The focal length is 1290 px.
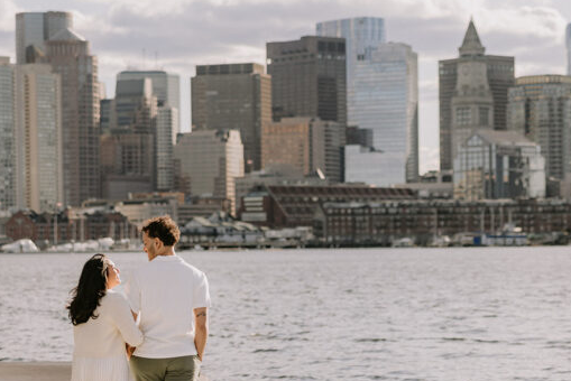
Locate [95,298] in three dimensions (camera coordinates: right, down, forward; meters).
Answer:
(-1.70, 0.97, 11.60)

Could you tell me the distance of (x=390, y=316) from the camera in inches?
2584

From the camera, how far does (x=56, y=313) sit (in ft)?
234

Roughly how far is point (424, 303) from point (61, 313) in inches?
881

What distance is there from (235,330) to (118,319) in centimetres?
4518

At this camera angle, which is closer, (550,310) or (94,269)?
(94,269)

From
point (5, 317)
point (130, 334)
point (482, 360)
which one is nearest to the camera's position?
point (130, 334)

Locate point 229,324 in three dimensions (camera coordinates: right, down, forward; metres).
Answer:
(-2.62, 6.25, 60.41)

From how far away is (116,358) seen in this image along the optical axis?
1183 centimetres

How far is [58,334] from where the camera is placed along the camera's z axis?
176 ft

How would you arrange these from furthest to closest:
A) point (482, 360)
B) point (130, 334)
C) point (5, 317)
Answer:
point (5, 317)
point (482, 360)
point (130, 334)

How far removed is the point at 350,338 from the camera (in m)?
50.8

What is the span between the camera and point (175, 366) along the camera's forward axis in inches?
459

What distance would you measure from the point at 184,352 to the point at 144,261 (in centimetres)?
89

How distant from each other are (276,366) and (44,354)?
8.59 m

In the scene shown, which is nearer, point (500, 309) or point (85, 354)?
point (85, 354)

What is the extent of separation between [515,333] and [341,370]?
16926 millimetres

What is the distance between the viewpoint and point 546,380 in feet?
118

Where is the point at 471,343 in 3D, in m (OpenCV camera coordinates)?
(6.93, 5.70, 48.36)

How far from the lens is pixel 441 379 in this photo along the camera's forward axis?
119 ft

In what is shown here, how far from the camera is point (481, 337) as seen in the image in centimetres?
5100

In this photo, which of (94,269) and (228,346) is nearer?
(94,269)

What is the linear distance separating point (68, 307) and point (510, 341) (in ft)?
131
